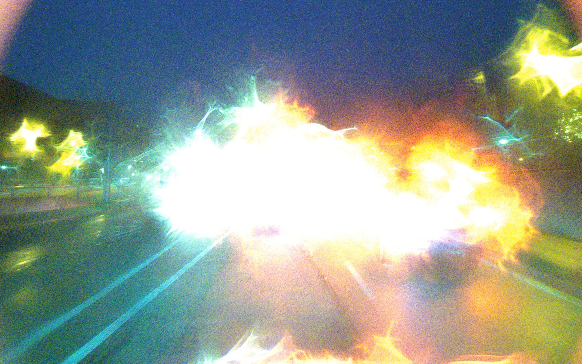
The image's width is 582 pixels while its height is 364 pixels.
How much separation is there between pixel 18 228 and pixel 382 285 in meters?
11.9

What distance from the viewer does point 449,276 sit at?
7989 mm

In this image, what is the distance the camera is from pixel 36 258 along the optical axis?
919cm

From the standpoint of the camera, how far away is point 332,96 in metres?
61.3

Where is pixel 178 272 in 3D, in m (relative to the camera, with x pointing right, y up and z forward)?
(-1.89, -1.44, 7.92)

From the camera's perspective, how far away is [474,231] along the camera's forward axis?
26.3 ft

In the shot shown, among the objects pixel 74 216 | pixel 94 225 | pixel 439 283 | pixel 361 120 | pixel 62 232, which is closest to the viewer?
pixel 439 283

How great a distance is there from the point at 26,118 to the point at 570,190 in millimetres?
28679

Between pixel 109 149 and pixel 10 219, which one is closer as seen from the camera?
pixel 10 219

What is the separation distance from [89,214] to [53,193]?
65.8 inches

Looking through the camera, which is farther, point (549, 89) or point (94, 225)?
point (549, 89)

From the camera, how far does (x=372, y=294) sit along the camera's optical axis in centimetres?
679

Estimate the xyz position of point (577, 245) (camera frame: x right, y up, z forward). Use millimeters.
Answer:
(6596, -1487, 11470)

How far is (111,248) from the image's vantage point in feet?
34.4

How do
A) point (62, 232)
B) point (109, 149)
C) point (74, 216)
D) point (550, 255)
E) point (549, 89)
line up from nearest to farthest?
point (550, 255)
point (62, 232)
point (74, 216)
point (109, 149)
point (549, 89)

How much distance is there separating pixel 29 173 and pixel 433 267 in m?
59.6

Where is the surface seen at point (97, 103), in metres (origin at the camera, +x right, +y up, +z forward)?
(-14.08, 5.06, 34.67)

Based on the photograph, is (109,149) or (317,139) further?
(317,139)

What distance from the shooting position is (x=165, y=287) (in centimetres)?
686

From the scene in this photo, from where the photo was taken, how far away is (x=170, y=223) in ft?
53.0

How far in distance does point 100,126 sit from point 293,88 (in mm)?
39399

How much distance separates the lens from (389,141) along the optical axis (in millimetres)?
59625

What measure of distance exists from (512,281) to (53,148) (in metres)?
59.2
